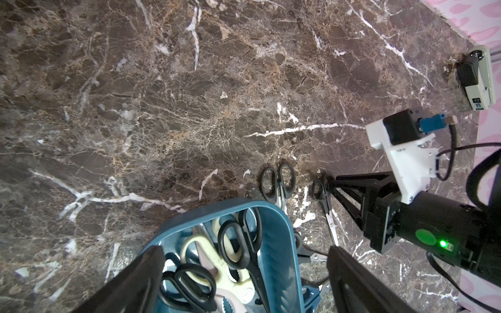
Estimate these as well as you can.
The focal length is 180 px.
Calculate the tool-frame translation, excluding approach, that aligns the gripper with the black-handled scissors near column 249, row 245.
right 0.6 centimeters and down 10.6 centimeters
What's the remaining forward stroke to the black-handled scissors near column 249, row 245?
around 8.8 centimeters
